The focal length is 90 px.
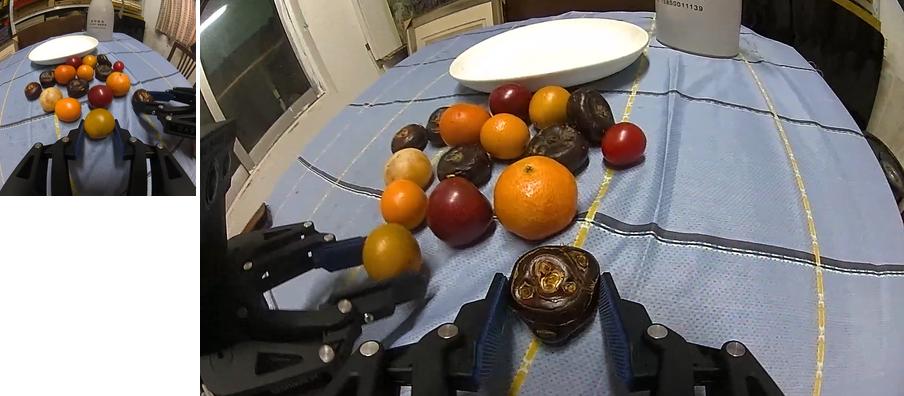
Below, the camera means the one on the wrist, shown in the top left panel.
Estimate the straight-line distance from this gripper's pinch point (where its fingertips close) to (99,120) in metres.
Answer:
0.034

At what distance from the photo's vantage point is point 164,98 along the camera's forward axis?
0.460 feet

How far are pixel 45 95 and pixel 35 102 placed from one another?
0.176 feet

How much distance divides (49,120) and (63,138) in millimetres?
79

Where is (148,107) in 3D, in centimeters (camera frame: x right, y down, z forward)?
(7.3, 1.3, 11.8)

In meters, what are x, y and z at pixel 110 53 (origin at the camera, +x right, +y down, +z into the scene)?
(0.042, -0.160, 0.303)

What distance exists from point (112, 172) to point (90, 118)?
80mm

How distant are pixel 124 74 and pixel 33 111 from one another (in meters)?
0.186

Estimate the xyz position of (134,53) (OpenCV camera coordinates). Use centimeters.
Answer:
(14.6, -18.1, 32.5)

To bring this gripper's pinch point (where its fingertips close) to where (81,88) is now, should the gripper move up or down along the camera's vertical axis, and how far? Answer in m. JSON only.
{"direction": "up", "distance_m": 0.053}

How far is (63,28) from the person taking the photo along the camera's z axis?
83.8cm

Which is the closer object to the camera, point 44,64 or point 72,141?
point 72,141

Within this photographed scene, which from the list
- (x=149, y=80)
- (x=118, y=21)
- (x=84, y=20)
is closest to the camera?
(x=149, y=80)

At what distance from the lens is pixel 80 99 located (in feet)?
0.551

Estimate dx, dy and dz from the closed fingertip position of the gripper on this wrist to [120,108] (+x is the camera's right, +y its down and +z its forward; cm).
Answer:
(3.9, -1.8, 2.8)

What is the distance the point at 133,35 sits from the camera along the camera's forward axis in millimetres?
1163

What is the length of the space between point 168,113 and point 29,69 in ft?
1.174

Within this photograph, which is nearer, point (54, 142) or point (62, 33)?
point (54, 142)

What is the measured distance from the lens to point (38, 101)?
0.524ft

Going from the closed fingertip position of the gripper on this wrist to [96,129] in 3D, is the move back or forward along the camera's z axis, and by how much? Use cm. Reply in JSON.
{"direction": "back", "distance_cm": 3.3}

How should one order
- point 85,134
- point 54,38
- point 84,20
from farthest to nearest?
1. point 84,20
2. point 54,38
3. point 85,134

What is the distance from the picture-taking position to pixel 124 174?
3.51 inches

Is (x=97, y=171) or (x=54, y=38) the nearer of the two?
(x=97, y=171)

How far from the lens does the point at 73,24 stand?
0.852 m

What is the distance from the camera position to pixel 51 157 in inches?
2.47

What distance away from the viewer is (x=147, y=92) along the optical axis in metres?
0.149

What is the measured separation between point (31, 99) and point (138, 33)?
1.646 meters
